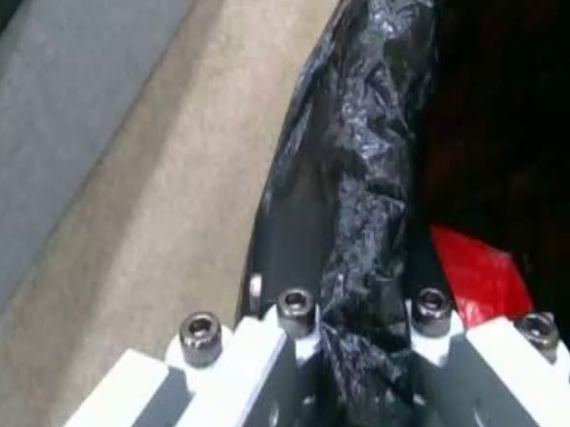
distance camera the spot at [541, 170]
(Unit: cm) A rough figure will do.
roughly 23 cm

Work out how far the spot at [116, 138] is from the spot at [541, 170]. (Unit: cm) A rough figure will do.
roughly 47 cm

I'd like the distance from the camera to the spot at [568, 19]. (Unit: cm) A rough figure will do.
roughly 18 cm

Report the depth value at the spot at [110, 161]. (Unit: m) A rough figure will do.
roughly 0.55 m

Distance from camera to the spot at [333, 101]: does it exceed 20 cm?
nope

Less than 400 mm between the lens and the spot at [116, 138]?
nope

